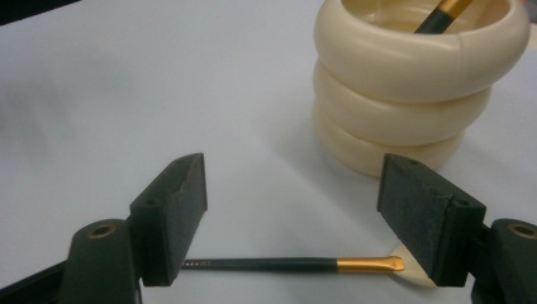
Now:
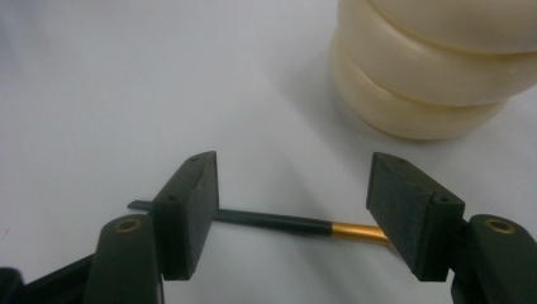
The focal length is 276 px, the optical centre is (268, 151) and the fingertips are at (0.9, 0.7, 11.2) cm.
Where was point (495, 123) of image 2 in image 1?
[456, 161]
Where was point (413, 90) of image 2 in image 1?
[385, 137]
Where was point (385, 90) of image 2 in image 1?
[363, 140]
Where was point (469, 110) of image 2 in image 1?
[433, 148]
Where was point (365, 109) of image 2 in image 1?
[349, 158]
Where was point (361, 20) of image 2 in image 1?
[333, 90]
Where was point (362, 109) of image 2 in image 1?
[347, 158]
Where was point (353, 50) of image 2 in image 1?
[331, 113]
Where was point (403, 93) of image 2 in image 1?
[377, 140]
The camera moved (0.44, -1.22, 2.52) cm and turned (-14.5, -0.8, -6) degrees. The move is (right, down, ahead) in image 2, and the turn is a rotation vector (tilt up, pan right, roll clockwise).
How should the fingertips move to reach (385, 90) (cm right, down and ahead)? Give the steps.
Same point in image 1: (363, 140)
Lens distortion: small, but the point shifts too little to triangulate reliably
Depth by eye ≈ 13.9 cm
Right of the camera = (x - centre x) × depth / focal length = (385 - 268) × 13.9 / 276 = 5.9 cm
Down from the camera = (y - centre y) × depth / focal length = (90 - 151) × 13.9 / 276 = -3.1 cm
Offset = (right, down, depth) - fingertips = (5.9, -3.1, 13.9) - (0.9, 0.7, 11.2) = (5.0, -3.8, 2.7) cm
Between the fingers? no
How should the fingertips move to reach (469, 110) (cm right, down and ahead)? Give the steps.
Same point in image 1: (433, 148)
Lens distortion: small
Without the rotation = (433, 148) rotated by (14.5, 0.8, 6) degrees = (446, 95)
Parallax in x = 446 - 469 = -23 px
Pixels from centre = 446 - 268 = 178 px
Depth = (focal length × move right - pixels from centre × move ahead) / parallax = (276 × 0.44 - 178 × 2.52) / (-23) = (121.44 - 448.56) / (-23) = -327.12 / (-23) = 14.2 cm
Right of the camera = (x - centre x) × depth / focal length = (469 - 268) × 14.2 / 276 = 10.3 cm
Down from the camera = (y - centre y) × depth / focal length = (110 - 151) × 14.2 / 276 = -2.1 cm
Offset = (right, down, depth) - fingertips = (10.3, -2.1, 14.2) - (0.9, 0.7, 11.2) = (9.4, -2.8, 3.0) cm
Between the fingers? no
